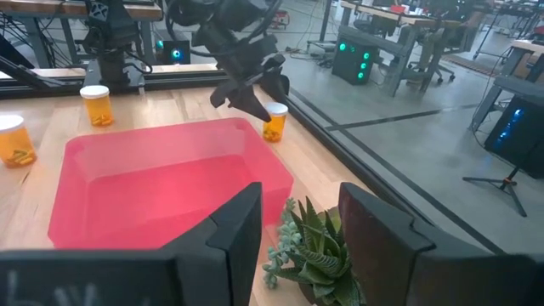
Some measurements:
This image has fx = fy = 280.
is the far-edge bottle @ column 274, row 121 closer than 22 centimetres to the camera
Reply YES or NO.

NO

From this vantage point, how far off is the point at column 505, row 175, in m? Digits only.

2.36

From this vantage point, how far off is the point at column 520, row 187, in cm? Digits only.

223

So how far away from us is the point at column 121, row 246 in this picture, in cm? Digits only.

28

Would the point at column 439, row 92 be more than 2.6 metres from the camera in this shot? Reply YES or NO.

YES

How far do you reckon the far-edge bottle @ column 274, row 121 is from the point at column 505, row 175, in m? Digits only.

2.76

